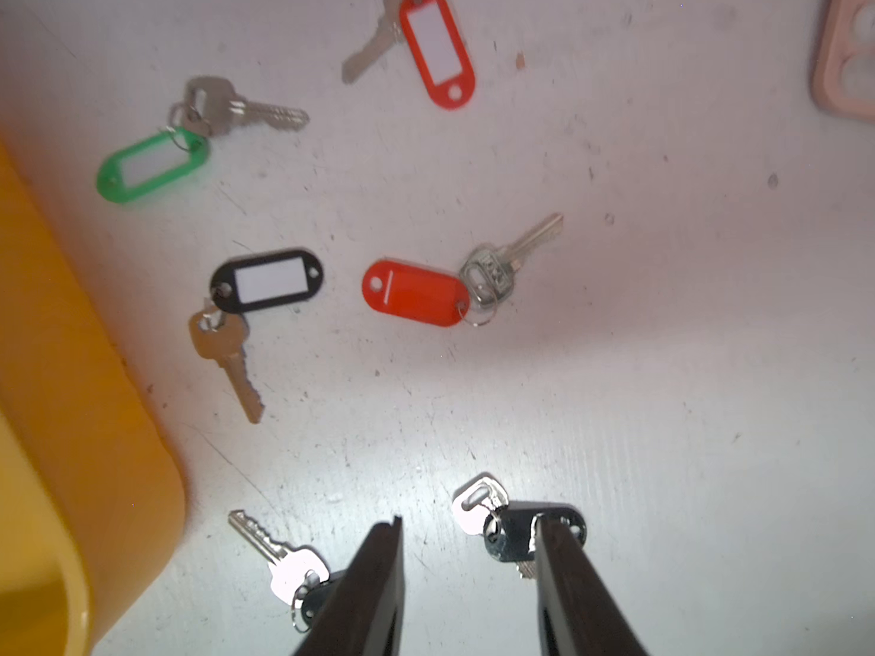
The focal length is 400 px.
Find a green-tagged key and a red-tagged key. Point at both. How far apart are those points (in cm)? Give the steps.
Green-tagged key: at (150, 163), depth ≈ 17.6 cm
Red-tagged key: at (411, 292), depth ≈ 18.3 cm
Gap in the image plane ≈ 12.6 cm
Depth gap = 18.3 - 17.6 = 0.7 cm
Straight-line distance = √(gap in the image plane² + depth gap²) = √(12.6² + 0.7²) = 12.6 cm
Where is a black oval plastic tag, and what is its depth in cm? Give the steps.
Pixel: (269, 280)
Edge pixels: (210, 291), (322, 268)
Span in pixels = √((322 - 210)² + (291 - 268)²) = 114 px
True span ≈ 5.0 cm
Depth = focal length × true span / span in pixels = 400 × 5.0 / 114 = 17.5 cm
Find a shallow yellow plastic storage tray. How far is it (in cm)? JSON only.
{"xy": [56, 494], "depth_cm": 12.7}
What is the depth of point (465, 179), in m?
0.182
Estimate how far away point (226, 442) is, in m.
0.186
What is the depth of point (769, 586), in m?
0.198
